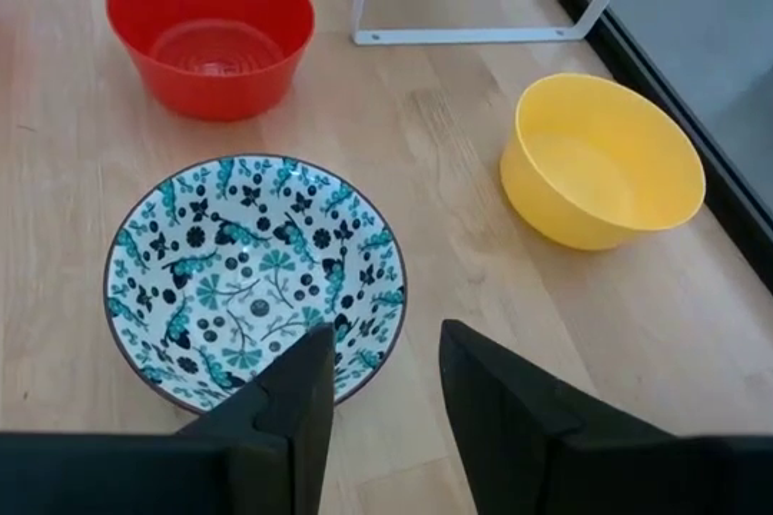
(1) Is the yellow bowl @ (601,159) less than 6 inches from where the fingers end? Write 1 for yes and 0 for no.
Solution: 0
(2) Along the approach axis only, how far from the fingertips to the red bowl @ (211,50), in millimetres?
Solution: Approx. 253 millimetres.
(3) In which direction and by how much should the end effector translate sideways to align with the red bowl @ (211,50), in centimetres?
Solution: Maybe 9.8 centimetres to the left.
